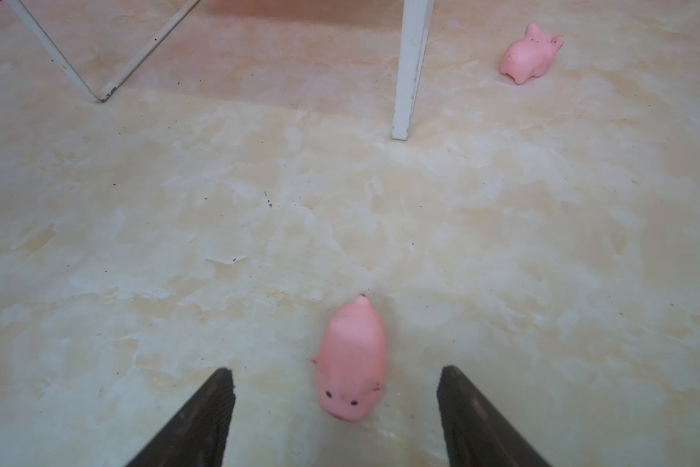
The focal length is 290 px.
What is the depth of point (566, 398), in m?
0.136
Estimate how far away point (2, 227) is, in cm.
21.0
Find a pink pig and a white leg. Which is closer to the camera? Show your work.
Pink pig: at (530, 56), depth ≈ 23.1 cm
White leg: at (411, 52), depth ≈ 16.6 cm
Compare the depths: 16.6 < 23.1
Answer: white leg
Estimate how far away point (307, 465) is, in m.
0.131
